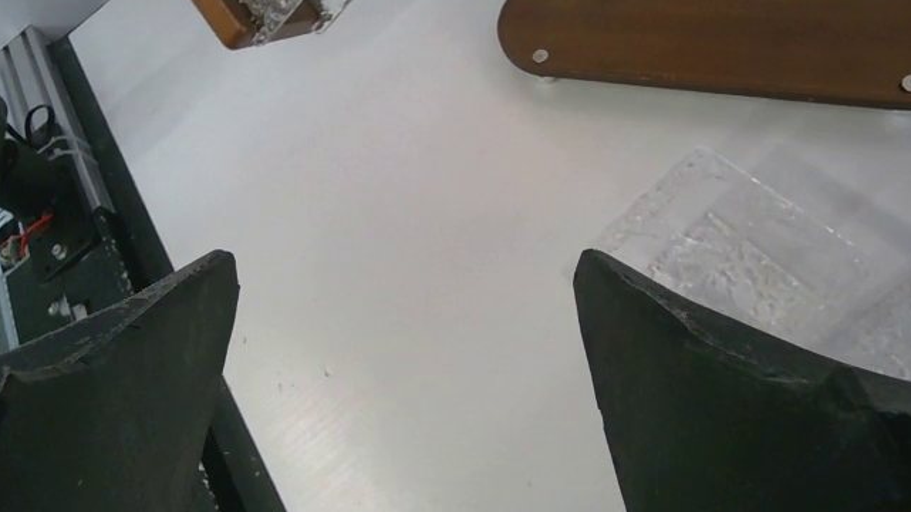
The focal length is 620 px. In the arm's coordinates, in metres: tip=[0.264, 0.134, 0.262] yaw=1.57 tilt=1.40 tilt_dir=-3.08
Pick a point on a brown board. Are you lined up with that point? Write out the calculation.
Brown board: pixel (883, 37)
Where the gripper would land, going straight down: (574, 413)
Offset right in the picture ~ 0.213 m
Offset up in the picture ~ 0.197 m
Picture right, in the arm's axes = (cos(yaw), sin(yaw)) = (cos(1.57), sin(1.57)) = (0.001, 1.000)
Picture up, in the arm's axes = (-sin(yaw), cos(yaw)) = (-1.000, 0.001)
Move = offset right * picture right + offset up * picture up = 0.213 * (0.001, 1.000) + 0.197 * (-1.000, 0.001) = (-0.197, 0.213) m
Goal = tip + move = (0.264, 0.134) + (-0.197, 0.213) = (0.067, 0.347) m
Distance to move = sqrt((-0.197)**2 + 0.213**2) = 0.290 m
Lined up (within 0.02 m)? 0.290 >= 0.02, so no
